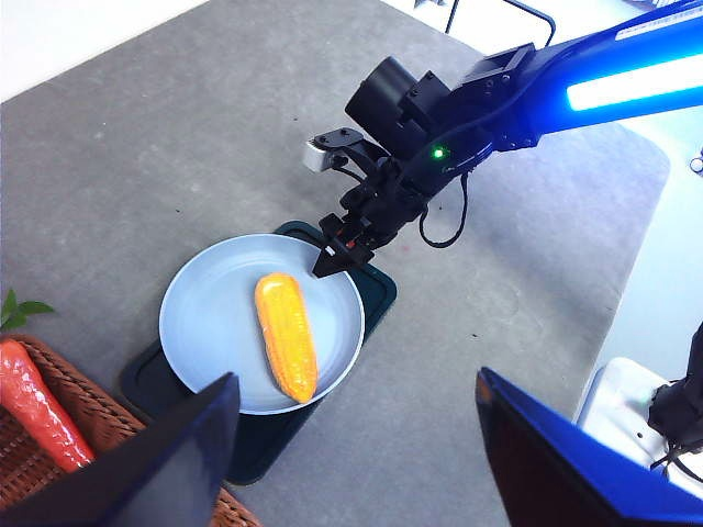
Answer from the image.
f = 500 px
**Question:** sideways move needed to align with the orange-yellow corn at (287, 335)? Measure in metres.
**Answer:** left by 0.072

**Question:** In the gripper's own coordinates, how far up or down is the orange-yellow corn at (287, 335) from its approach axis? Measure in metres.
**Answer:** down by 0.164

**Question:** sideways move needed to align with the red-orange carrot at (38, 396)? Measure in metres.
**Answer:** left by 0.254

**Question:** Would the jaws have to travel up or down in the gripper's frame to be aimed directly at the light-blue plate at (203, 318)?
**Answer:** down

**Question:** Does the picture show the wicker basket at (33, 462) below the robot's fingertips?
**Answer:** yes

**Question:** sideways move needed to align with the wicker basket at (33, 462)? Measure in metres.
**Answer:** left by 0.270

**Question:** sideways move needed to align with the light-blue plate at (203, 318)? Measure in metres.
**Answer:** left by 0.164

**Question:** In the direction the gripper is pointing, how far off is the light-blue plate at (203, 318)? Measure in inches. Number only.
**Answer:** 14.4

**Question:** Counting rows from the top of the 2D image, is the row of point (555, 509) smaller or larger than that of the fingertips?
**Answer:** larger

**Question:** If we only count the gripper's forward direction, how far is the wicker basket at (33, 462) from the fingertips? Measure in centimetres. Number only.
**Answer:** 22.4

